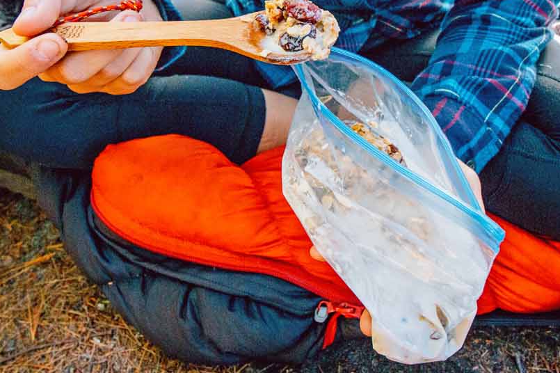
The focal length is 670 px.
The distance separating the blue zipper seal on bag near [387, 160] and the wooden spoon near [171, 35] is roughly 0.127 m.
The z-distance from the camera to the red braided cord loop near [101, 10] is 0.367 m.
In the real scene, the clear plastic ziplock bag near [387, 206] and the red braided cord loop near [101, 10] are separated by 0.189 m, point to point.
The longest visible dimension of the clear plastic ziplock bag near [387, 206] is 0.175 m.
